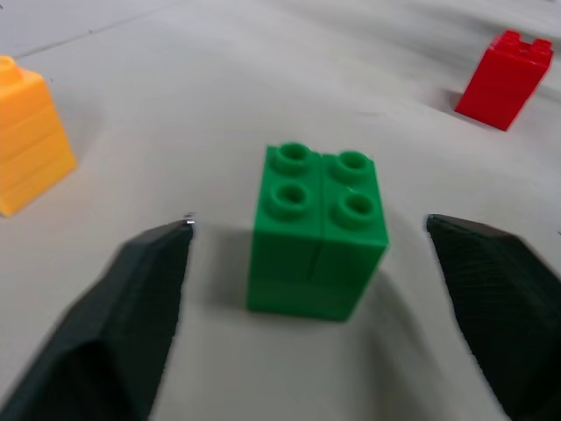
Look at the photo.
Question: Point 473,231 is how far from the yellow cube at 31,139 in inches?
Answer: 5.3 inches

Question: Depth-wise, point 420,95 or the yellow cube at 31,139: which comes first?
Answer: the yellow cube at 31,139

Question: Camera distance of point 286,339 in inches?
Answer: 3.8 inches

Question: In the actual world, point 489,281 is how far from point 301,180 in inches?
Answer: 1.9 inches

